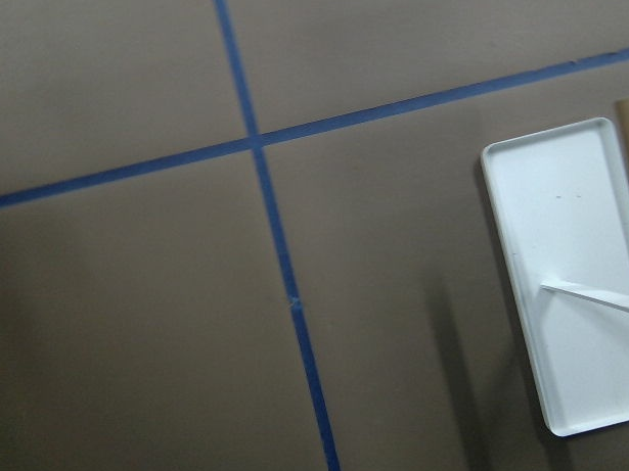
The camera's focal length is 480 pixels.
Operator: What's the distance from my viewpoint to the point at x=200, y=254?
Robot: It's roughly 38.5cm from the lens.
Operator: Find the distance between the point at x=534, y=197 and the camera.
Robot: That's 38.6cm.
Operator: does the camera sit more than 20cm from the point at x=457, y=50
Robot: yep
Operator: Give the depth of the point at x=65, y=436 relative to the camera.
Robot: About 38.3cm from the camera.
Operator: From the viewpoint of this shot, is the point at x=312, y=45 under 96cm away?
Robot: yep
